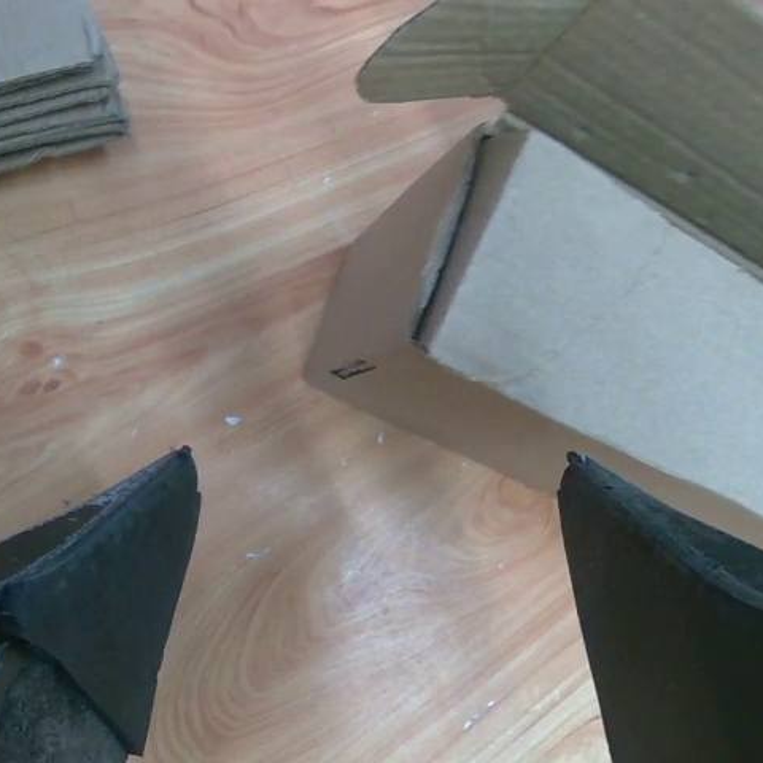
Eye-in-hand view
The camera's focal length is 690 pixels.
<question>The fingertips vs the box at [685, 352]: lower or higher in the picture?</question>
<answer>lower</answer>
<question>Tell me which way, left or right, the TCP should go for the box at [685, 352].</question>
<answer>right</answer>
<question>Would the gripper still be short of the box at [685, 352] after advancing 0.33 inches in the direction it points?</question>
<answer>yes</answer>
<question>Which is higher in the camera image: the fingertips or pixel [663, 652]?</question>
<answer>the fingertips</answer>
